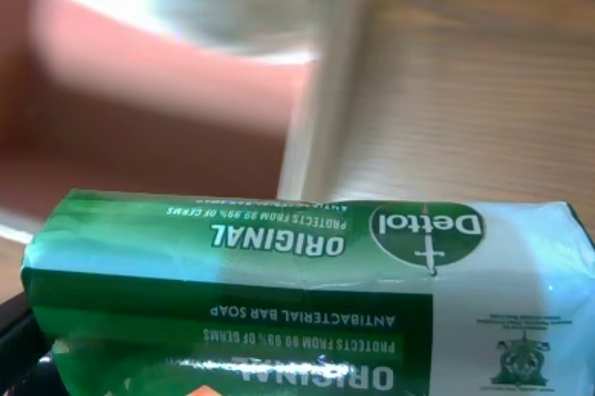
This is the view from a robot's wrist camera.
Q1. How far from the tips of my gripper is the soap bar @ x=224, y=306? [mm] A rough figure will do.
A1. 31mm

